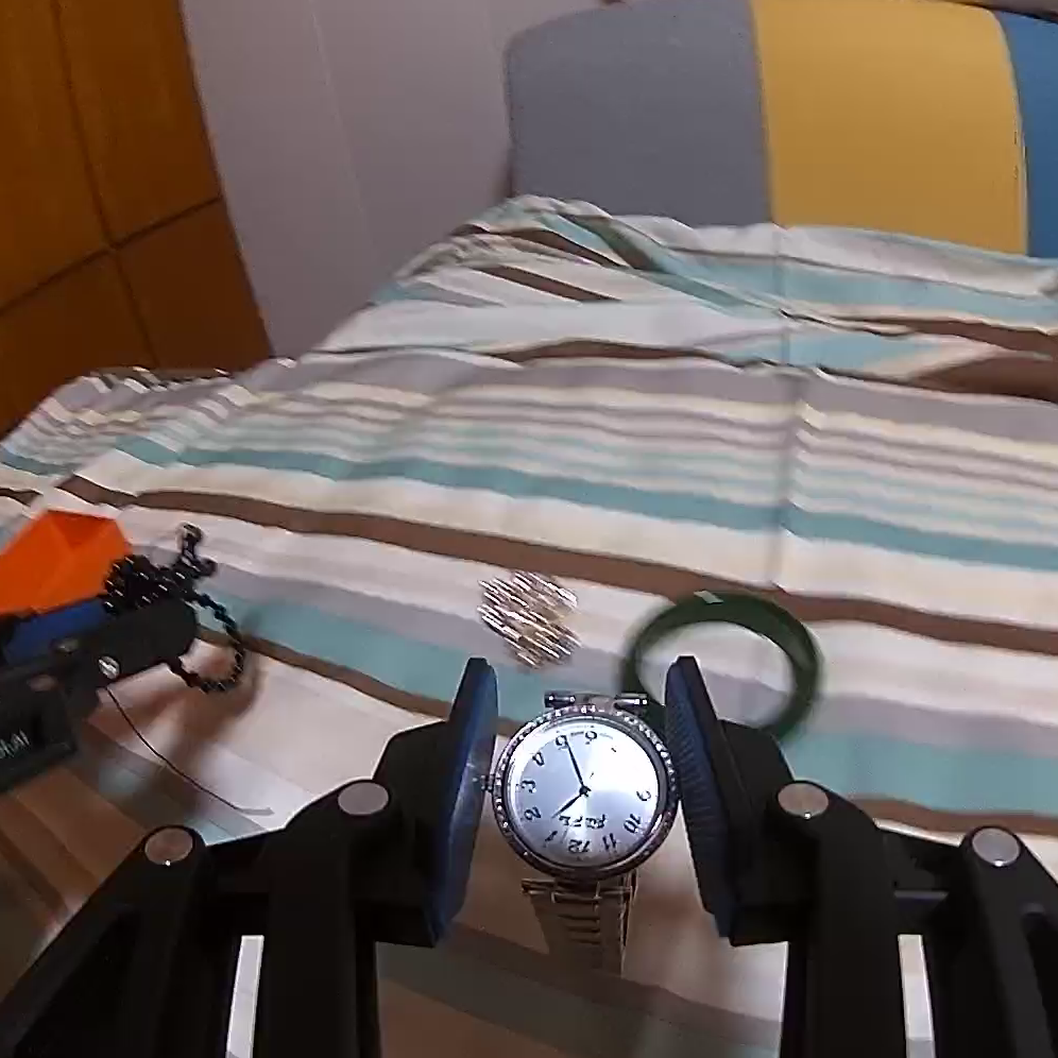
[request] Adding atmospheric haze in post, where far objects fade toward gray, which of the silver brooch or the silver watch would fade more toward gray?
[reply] the silver brooch
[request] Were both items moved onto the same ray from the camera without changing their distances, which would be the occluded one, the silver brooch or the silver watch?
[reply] the silver brooch
